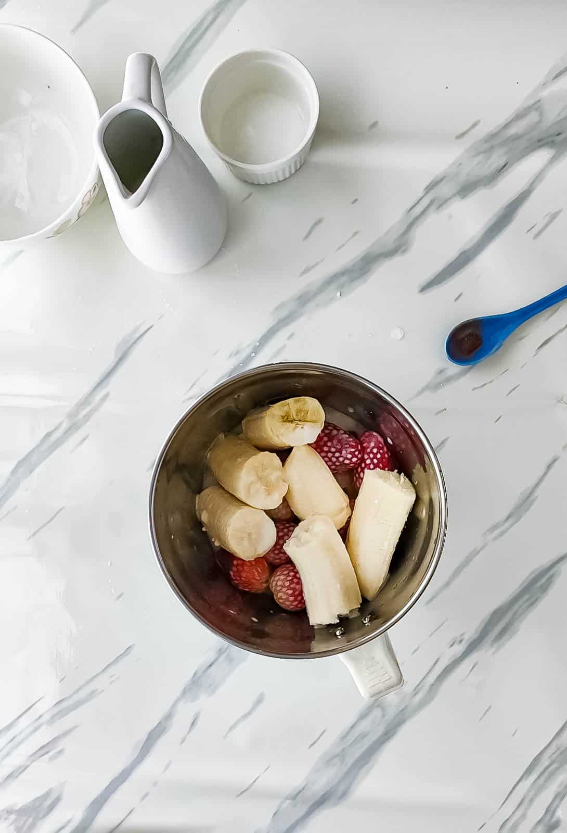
Operator: More than 100 millimeters wide: is that true of the white ramekin? Answer yes or no.
Robot: No
Operator: What's the biggest dimension of the sliced banana piece at column 378, row 526? Reply in plain English.
Robot: That's around 76 millimeters.
Operator: Tell me how wide the sliced banana piece at column 378, row 526 is. Reply in plain English.
Robot: I'd estimate 30 millimeters.
Operator: Given the white ceramic pitcher and the white ramekin, return the one closer to the camera. Reply in plain English.
Robot: It looks like the white ceramic pitcher is nearer.
Operator: Could you work out the distance between the white ramekin at column 260, row 114 and the white ceramic pitcher at column 156, row 177? Reply in plain English.
Robot: I get 142 millimeters.
